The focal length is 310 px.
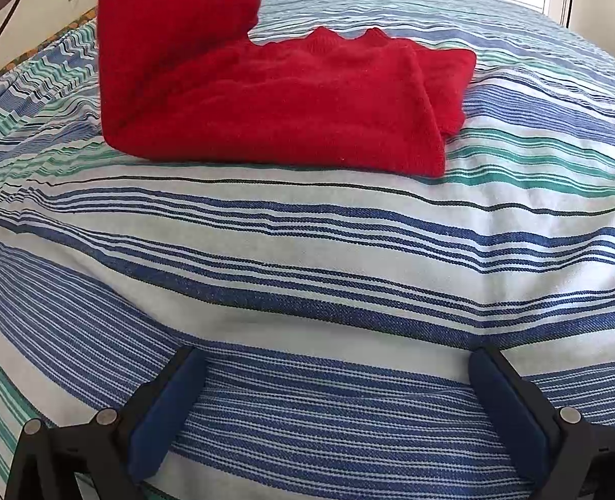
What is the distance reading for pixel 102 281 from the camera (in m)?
0.114

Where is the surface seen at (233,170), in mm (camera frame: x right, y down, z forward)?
(-36, -38, 143)

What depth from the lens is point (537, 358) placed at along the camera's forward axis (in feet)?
0.236

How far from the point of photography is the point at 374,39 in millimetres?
241

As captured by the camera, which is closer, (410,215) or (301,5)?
(410,215)

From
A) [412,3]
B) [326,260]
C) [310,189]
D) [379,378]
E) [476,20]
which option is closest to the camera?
[379,378]

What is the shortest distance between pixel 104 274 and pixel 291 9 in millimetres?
732

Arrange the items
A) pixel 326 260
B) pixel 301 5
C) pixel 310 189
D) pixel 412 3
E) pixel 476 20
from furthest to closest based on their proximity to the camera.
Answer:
pixel 301 5, pixel 412 3, pixel 476 20, pixel 310 189, pixel 326 260

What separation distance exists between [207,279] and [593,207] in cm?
15.9

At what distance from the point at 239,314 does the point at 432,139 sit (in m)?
0.106

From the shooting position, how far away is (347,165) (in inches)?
5.21

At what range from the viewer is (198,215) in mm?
126

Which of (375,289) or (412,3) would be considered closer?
(375,289)

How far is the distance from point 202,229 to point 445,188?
100 mm

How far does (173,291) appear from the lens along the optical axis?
0.349 ft

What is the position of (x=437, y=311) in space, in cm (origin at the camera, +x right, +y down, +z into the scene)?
(4.0, 1.9, 9.0)

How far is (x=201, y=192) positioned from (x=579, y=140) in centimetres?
20.9

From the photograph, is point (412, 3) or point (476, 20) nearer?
point (476, 20)

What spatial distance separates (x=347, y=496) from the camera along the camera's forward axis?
6.2 cm

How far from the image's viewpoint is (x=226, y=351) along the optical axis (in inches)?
3.76

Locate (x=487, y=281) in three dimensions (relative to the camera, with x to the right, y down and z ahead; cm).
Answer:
(5.9, 1.0, 9.1)

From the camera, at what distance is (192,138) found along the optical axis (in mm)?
152

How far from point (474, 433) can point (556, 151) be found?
13.9cm
